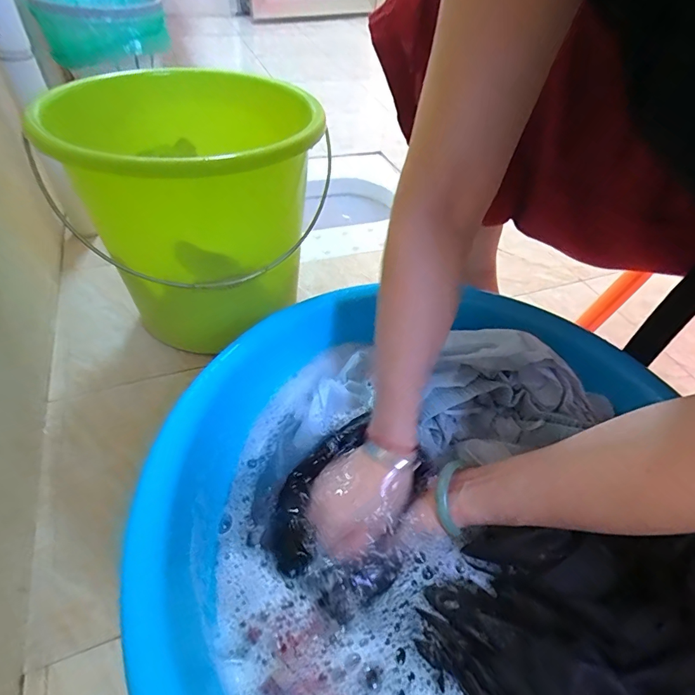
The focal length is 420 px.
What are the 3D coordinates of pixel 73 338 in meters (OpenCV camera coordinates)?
(-0.389, -0.012, 0.590)

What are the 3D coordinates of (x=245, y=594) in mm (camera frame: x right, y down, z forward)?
(-86, 206, 347)

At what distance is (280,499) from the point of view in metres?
0.397

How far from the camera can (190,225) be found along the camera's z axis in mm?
425

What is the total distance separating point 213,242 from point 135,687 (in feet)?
1.243

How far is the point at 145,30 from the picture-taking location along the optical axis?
3.049 feet

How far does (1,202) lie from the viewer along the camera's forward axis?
0.578 metres

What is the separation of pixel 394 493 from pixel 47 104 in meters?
0.562

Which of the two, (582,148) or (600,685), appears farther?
(582,148)

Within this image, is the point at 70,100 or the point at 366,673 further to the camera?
the point at 70,100

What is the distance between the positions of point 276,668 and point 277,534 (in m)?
0.099

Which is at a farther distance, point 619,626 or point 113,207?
point 113,207

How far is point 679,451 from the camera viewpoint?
234 millimetres

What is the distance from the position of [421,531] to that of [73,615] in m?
0.336

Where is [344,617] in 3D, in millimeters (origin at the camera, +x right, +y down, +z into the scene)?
(-3, 214, 328)

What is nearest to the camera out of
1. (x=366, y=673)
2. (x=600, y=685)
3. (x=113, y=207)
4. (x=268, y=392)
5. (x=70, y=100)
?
(x=600, y=685)

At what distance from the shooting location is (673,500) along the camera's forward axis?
0.773 ft

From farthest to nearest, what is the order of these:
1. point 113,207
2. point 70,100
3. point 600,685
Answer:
point 70,100, point 113,207, point 600,685

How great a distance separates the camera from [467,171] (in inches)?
11.45

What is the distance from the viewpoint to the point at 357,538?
1.215ft

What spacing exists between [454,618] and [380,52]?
18.56 inches

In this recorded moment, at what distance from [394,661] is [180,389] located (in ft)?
1.375

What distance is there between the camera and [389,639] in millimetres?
320
